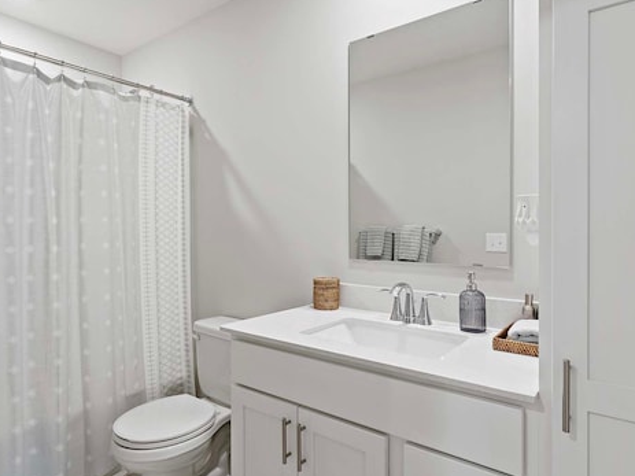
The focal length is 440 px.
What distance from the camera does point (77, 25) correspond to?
7.91 feet

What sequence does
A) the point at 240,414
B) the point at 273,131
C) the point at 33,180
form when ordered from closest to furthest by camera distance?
1. the point at 240,414
2. the point at 33,180
3. the point at 273,131

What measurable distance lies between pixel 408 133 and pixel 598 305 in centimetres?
102

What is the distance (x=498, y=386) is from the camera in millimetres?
997

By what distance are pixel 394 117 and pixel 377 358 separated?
988 millimetres

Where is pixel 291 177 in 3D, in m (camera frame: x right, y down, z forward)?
(-0.13, -0.28, 2.06)

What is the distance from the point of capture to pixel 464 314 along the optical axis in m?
1.50

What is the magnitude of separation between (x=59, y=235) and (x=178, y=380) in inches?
38.5

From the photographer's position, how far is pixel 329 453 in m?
1.26

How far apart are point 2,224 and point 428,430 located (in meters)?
1.73

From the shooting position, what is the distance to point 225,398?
2064 mm

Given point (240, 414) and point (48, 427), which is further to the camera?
point (48, 427)

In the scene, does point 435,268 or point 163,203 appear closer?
point 435,268

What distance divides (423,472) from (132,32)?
8.75 feet

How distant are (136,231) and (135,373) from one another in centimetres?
71

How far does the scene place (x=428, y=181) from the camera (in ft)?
5.50

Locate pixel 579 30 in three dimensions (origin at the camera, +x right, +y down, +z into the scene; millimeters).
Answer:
(493, -392, 869)

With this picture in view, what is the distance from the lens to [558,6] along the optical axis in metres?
0.89

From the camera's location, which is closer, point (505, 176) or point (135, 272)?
point (505, 176)

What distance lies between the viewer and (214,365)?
6.86 ft

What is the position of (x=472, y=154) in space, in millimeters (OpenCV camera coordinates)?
(540, -294, 1586)

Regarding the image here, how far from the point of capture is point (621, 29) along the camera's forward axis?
0.83 m

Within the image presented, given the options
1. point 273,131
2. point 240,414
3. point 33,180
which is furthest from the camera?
point 273,131
